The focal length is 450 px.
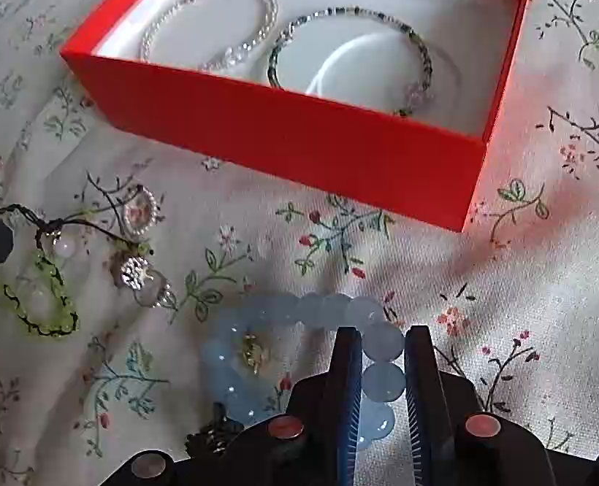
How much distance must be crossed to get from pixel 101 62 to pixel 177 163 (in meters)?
0.057

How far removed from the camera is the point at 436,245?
0.156 metres

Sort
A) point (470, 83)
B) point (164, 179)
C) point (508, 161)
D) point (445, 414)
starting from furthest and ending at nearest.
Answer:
point (164, 179)
point (508, 161)
point (470, 83)
point (445, 414)

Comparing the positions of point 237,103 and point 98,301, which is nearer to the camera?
point 237,103

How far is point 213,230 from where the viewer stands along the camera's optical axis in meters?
0.177

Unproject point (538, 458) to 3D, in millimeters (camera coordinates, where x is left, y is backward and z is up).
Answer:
(-38, -61, -37)

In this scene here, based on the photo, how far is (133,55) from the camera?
18.3 cm

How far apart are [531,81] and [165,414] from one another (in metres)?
0.209

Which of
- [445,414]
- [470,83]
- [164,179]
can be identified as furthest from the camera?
[164,179]

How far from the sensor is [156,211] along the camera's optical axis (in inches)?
7.32

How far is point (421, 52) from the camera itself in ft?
0.501

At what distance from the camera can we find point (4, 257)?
169mm

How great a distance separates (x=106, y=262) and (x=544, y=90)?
20.9 cm

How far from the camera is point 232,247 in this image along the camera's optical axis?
0.567 feet

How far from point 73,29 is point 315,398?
0.942 feet

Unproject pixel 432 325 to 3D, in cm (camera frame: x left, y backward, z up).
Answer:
(-4.3, -14.3, -2.8)

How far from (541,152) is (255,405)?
0.148 m

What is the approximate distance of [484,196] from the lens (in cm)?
16.1

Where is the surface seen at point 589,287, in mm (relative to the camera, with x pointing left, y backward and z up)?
(-101, -134, -17)

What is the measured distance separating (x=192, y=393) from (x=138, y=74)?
0.388 feet

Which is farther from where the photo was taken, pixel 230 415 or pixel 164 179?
pixel 164 179

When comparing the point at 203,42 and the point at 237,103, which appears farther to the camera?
the point at 203,42

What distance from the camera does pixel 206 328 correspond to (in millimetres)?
165
